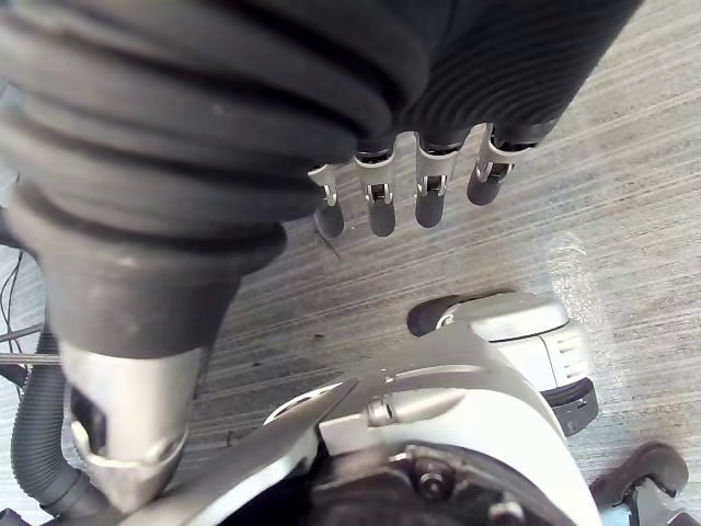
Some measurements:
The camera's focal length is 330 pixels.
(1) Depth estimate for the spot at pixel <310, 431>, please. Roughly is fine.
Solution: Its depth is about 0.08 meters.
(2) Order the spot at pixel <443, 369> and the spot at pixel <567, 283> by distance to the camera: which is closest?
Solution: I'd say the spot at pixel <443, 369>.
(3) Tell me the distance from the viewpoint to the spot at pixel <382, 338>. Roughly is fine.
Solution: 0.62 meters or so.
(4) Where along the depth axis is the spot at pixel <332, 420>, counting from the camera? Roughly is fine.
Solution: Maybe 0.08 meters.
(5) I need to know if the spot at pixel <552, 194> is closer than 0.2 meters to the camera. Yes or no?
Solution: no
